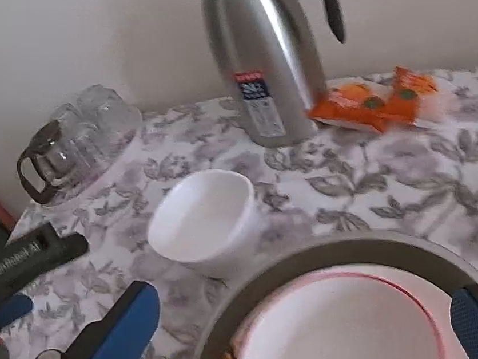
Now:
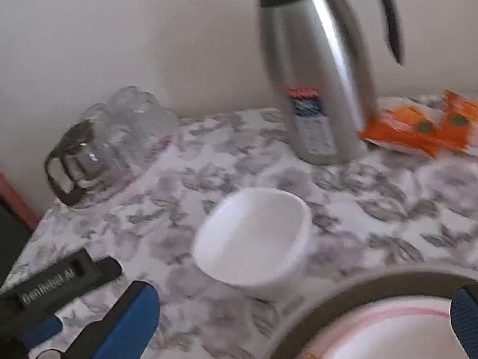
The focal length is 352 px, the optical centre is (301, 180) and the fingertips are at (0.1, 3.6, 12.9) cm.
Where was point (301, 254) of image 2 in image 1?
[245, 229]
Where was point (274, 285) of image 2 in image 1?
[220, 260]
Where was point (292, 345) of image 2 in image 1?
[235, 316]
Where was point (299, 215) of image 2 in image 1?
[245, 193]
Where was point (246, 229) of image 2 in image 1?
[197, 213]
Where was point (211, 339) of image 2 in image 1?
[170, 319]
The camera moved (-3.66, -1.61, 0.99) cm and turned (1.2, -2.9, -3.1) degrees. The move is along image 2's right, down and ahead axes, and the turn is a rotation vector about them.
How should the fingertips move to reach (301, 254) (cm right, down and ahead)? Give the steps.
Same point in image 1: (245, 229)
Lens distortion: small
Without the rotation = (245, 229) rotated by (-1.2, 2.9, 3.1) degrees = (260, 234)
Disparity in x = 260 - 301 = -41 px
Pixels from centre = 260 - 301 = -41 px
Depth = (focal length × move right - pixels from centre × move ahead) / disparity = (352 × (-3.66) - (-41) × 0.99) / (-41) = (-1288.32 - (-40.59)) / (-41) = -1247.73 / (-41) = 30.4 cm
Right of the camera = (x - centre x) × depth / focal length = (301 - 301) × 30.4 / 352 = 0.0 cm
Down from the camera = (y - centre y) × depth / focal length = (254 - 180) × 30.4 / 352 = 6.4 cm
Offset = (right, down, depth) - fingertips = (0.0, 6.4, 30.4) - (0.1, 3.6, 12.9) = (-0.1, 2.8, 17.5) cm
Between the fingers? no
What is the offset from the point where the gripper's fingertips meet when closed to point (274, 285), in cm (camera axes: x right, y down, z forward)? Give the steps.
Same point in image 1: (220, 260)
Lens distortion: small
Without the rotation = (220, 260) rotated by (-1.2, 2.9, 3.1) degrees = (234, 263)
Disparity in x = 234 - 274 = -40 px
Pixels from centre = 234 - 301 = -67 px
Depth = (focal length × move right - pixels from centre × move ahead) / disparity = (352 × (-3.66) - (-67) × 0.99) / (-40) = (-1288.32 - (-66.33)) / (-40) = -1221.99 / (-40) = 30.5 cm
Right of the camera ≈ -2.5 cm
Down from the camera ≈ 9.4 cm
Offset = (right, down, depth) - fingertips = (-2.5, 9.4, 30.5) - (0.1, 3.6, 12.9) = (-2.6, 5.8, 17.6) cm
Between the fingers? no
